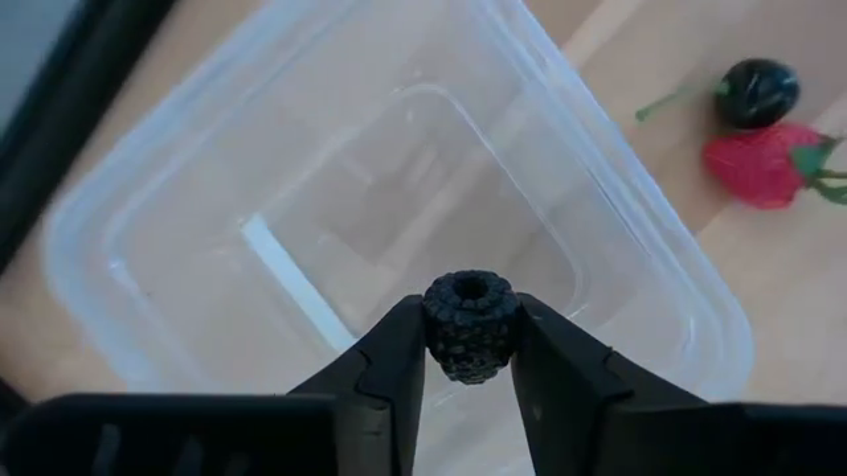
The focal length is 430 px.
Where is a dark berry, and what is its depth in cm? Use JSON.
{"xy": [469, 325], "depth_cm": 9.1}
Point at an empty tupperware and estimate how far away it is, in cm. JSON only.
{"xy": [199, 198], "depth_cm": 20.4}
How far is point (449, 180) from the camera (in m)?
0.189
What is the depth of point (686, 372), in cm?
18.7
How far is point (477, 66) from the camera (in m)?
0.181
